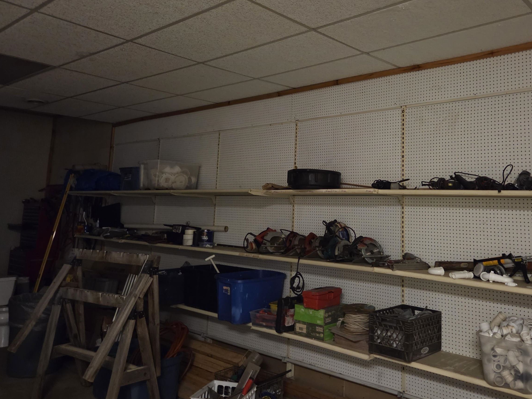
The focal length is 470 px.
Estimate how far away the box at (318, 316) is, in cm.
393.1
